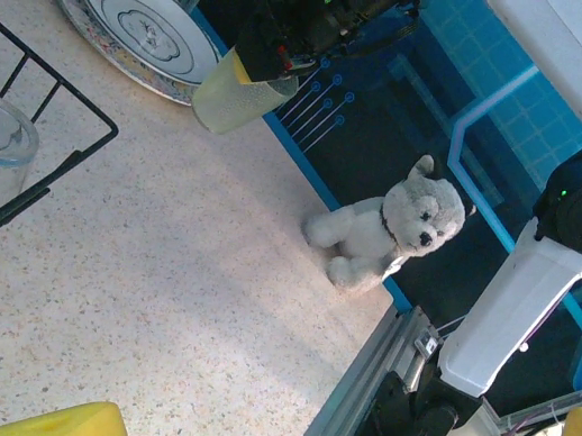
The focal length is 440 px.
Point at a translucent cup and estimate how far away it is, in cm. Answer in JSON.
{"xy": [226, 103], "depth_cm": 49.0}
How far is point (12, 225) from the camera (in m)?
0.36
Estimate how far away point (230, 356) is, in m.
0.46
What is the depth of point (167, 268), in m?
0.46
